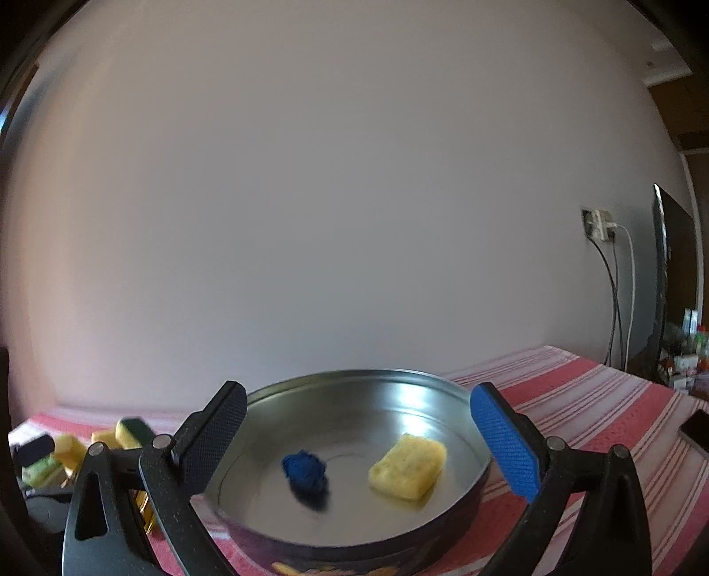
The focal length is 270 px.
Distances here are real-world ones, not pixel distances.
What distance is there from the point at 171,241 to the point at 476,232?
19.95 inches

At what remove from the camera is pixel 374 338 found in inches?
17.37

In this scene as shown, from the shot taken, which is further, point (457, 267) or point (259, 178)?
point (457, 267)

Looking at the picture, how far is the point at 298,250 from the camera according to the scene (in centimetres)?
39.5

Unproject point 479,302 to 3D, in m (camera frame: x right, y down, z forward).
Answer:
(0.218, -0.007, 0.461)

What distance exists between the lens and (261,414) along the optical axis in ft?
0.995

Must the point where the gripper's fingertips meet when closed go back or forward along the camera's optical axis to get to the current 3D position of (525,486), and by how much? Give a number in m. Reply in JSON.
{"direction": "back", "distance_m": 0.076}

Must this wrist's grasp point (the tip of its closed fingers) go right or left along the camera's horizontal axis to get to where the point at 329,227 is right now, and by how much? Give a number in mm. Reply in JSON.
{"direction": "left", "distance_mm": 45}

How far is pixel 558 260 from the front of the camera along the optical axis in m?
0.486

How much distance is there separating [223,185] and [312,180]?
0.453 feet

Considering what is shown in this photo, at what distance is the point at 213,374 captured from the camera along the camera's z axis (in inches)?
15.70

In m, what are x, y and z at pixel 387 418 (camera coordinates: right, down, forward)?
(0.035, 0.135, 0.311)

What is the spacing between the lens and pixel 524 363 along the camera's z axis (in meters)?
0.448

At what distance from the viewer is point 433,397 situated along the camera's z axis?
28.5cm

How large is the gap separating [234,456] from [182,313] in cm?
24.9

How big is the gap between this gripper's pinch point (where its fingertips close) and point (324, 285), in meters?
0.296

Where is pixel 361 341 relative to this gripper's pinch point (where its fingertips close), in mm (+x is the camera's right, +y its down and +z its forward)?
(5, 20, 310)

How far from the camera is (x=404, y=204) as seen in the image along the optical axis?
0.405 metres

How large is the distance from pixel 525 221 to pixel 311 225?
404mm

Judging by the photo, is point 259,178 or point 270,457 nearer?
point 270,457

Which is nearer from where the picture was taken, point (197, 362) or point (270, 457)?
point (270, 457)

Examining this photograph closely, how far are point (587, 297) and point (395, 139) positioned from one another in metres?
0.617

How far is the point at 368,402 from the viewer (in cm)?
32.6

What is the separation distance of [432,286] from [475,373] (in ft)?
0.570

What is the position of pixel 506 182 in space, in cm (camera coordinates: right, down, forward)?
(28.0, -23.4, 42.4)
